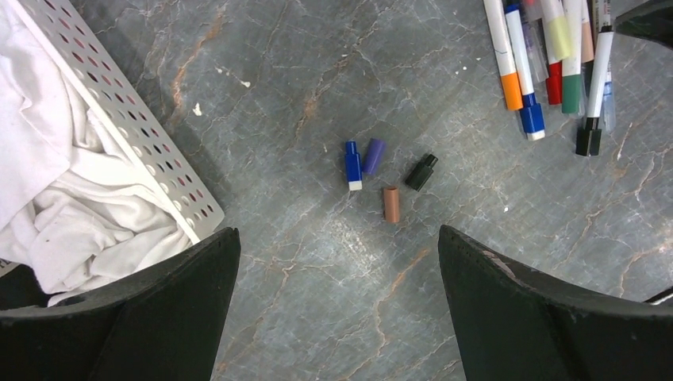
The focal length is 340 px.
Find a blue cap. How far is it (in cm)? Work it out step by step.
Location: (377, 144)
Endpoints: (368, 173), (379, 140)
Apparent span = sqrt((379 - 368)^2 + (173 - 140)^2) = 35 px
Physical span ≈ 3.0 cm
Distance from the camera = focal length * physical span / apparent span = 340 * 3.0 / 35 = 29.1 cm
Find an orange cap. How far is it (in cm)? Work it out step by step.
Location: (510, 79)
Endpoints: (508, 74), (515, 109)
Apparent span = sqrt((515 - 508)^2 + (109 - 74)^2) = 36 px
Physical span ≈ 3.0 cm
Distance from the camera = focal length * physical span / apparent span = 340 * 3.0 / 36 = 28.3 cm
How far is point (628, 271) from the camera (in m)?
0.33
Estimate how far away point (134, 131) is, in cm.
24.3
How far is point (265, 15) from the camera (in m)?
0.28
